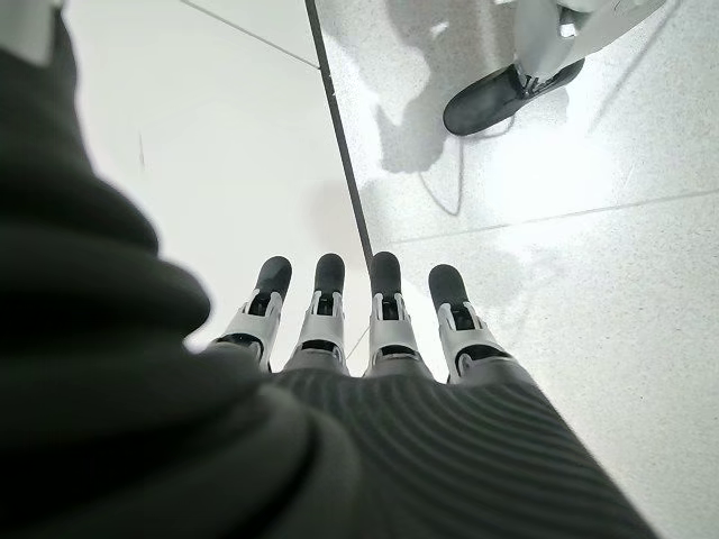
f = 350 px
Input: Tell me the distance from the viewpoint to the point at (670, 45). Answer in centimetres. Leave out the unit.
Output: 44.9
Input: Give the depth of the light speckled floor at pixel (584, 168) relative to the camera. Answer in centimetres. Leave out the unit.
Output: 50.4
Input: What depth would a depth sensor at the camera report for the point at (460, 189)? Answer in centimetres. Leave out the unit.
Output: 56.7
